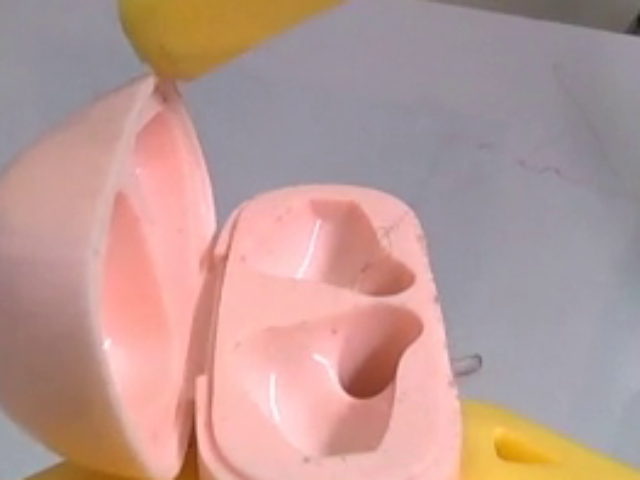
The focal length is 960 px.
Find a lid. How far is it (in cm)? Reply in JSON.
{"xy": [81, 283], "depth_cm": 6.7}
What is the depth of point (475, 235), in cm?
45.8
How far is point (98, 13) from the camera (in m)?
0.62
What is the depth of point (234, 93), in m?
0.55
